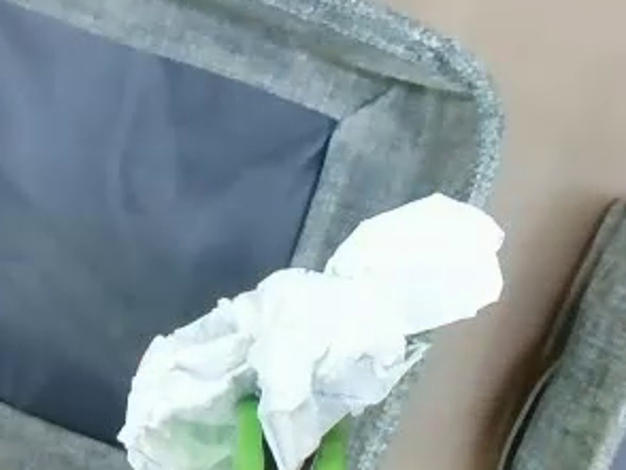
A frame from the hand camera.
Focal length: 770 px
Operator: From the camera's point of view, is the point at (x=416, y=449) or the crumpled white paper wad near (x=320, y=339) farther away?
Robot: point at (x=416, y=449)
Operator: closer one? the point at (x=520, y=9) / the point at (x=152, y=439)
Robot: point at (x=152, y=439)
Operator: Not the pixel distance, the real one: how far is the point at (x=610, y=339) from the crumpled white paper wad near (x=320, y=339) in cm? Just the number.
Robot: 18.1
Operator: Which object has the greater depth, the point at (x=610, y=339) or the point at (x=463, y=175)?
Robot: point at (x=610, y=339)
